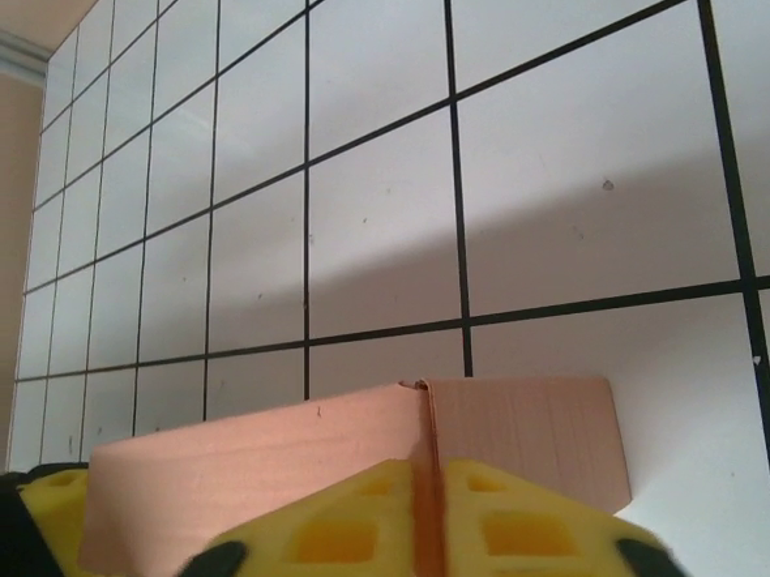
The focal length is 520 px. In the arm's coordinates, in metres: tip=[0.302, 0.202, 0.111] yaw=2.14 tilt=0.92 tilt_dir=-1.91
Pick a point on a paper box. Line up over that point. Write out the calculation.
Paper box: at (261, 462)
Going straight down, the gripper lands at: (547, 464)
Offset right in the picture: about -0.045 m
Offset up in the picture: about 0.002 m
Picture right, in the arm's axes = (cos(yaw), sin(yaw)) = (cos(2.14), sin(2.14)) = (-0.539, 0.842)
Picture up, in the arm's axes = (-sin(yaw), cos(yaw)) = (-0.842, -0.539)
Move = offset right * picture right + offset up * picture up = -0.045 * (-0.539, 0.842) + 0.002 * (-0.842, -0.539) = (0.023, -0.039) m
New position = tip + move = (0.302, 0.202) + (0.023, -0.039) = (0.325, 0.163) m
Distance to move = sqrt(0.023^2 + (-0.039)^2) = 0.045 m
Lined up before moving (within 0.02 m)? 0.045 >= 0.02, so no
